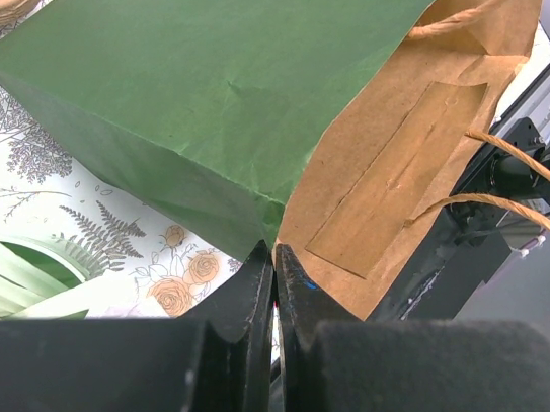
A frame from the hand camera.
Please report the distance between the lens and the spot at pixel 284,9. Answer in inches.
6.2 in
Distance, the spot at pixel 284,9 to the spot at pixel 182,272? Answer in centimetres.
25.9 cm
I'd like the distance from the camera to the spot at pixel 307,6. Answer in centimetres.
15.4 cm
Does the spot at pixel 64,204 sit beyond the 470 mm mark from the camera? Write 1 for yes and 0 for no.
0
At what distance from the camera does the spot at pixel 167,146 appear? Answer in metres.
0.135 m
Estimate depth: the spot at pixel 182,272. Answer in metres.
0.358 m
